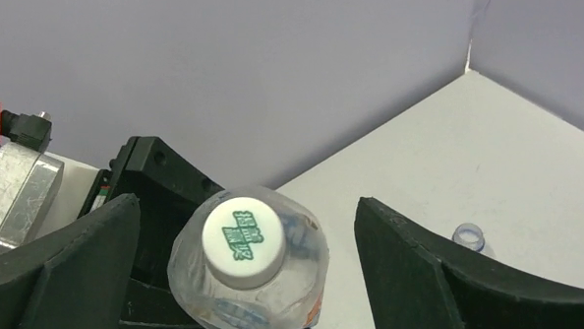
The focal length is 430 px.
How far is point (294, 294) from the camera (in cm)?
18.1
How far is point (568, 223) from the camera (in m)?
0.644
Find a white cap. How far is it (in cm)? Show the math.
Pixel: (244, 241)
Opposite edges: (230, 200), (258, 286)
Size in the image = √((258 − 230)² + (286 − 200)²) = 90 px
True size ≈ 3.4 cm
Depth = focal length × true size / size in the image = 430 × 3.4 / 90 = 16.2 cm
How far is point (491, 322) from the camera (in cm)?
6.3
